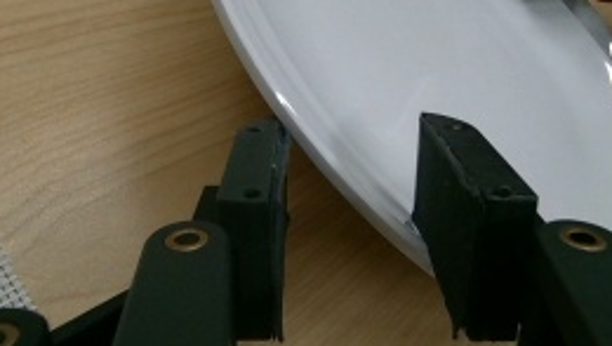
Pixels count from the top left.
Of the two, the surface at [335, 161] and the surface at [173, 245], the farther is the surface at [335, 161].
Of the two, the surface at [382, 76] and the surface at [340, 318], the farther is the surface at [382, 76].
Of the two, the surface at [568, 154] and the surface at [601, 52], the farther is the surface at [601, 52].
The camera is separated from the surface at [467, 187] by 77 mm.
